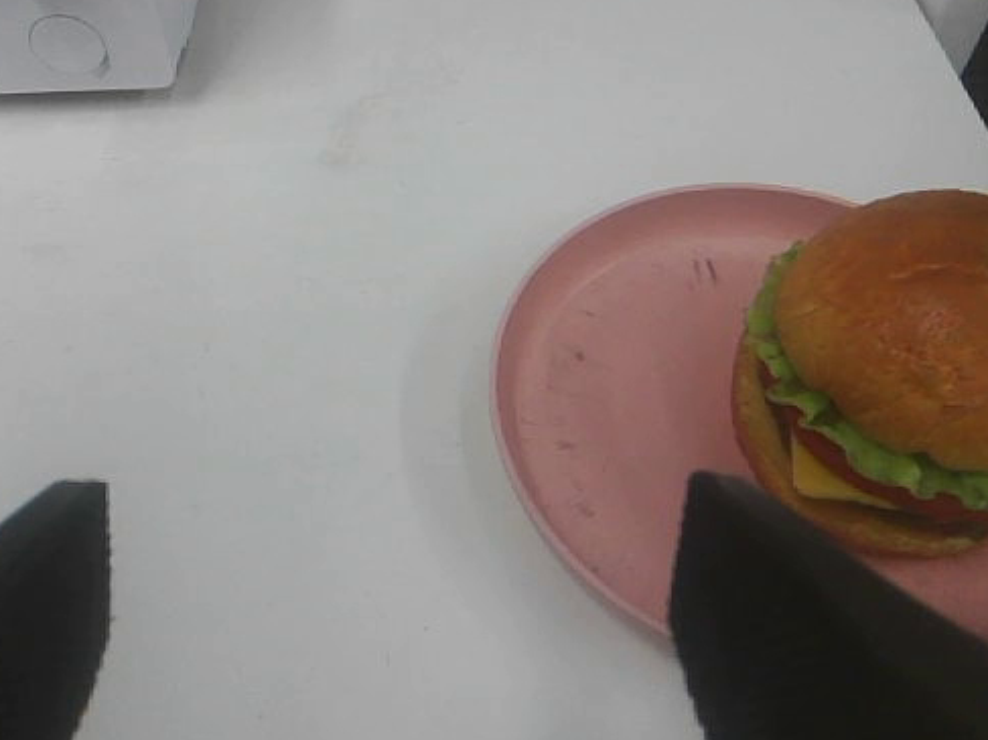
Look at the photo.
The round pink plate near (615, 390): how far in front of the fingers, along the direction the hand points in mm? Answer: 257mm.
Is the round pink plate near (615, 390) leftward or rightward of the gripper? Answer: Right.
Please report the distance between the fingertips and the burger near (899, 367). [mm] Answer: 231mm.
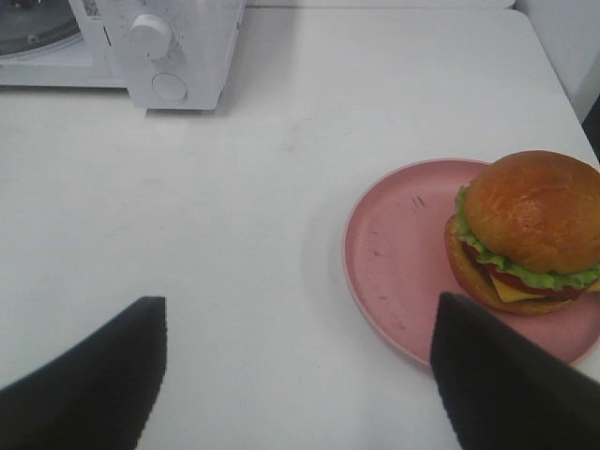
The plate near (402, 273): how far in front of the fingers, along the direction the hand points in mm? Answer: 234mm.
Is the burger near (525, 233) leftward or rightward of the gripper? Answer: Right.
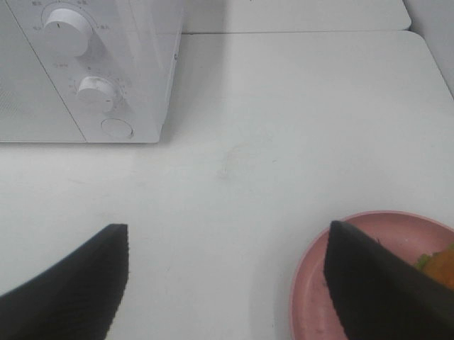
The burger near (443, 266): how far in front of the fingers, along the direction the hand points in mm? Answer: 121mm.
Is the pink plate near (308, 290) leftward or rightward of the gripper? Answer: Right.
